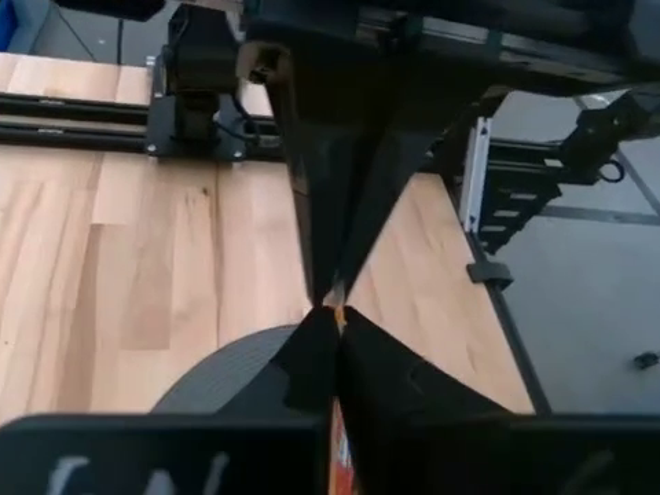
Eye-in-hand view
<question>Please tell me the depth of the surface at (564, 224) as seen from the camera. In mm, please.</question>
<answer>2053 mm</answer>
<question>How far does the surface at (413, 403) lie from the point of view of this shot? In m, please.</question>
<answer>0.062 m</answer>
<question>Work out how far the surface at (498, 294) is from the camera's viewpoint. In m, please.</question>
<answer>0.576 m</answer>
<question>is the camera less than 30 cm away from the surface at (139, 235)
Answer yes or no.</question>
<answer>No</answer>
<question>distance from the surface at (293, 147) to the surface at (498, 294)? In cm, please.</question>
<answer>51.1 cm</answer>
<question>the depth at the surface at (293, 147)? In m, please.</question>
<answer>0.123 m</answer>
